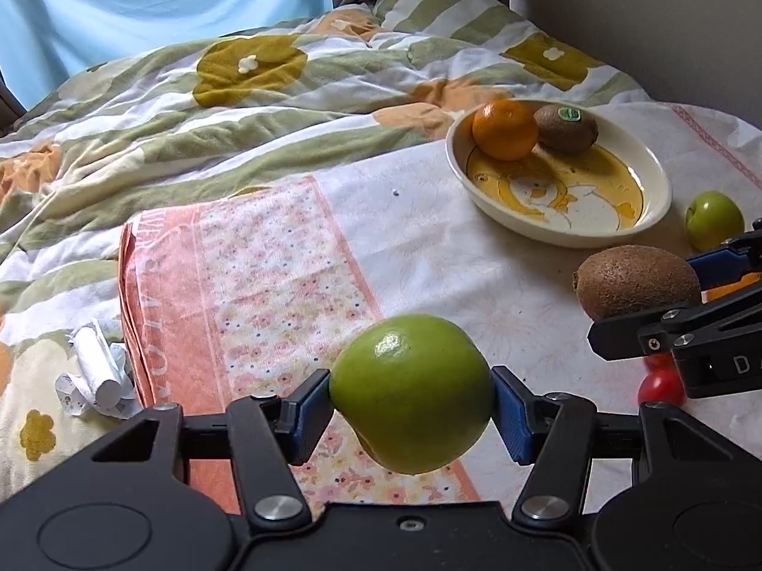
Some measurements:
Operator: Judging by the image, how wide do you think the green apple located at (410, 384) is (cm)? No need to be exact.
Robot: I'd put it at 4 cm.
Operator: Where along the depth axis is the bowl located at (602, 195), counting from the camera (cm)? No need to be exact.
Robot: Close to 37 cm.
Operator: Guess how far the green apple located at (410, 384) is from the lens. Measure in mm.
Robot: Maybe 121 mm.
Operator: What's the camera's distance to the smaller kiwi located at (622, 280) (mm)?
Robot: Around 177 mm.
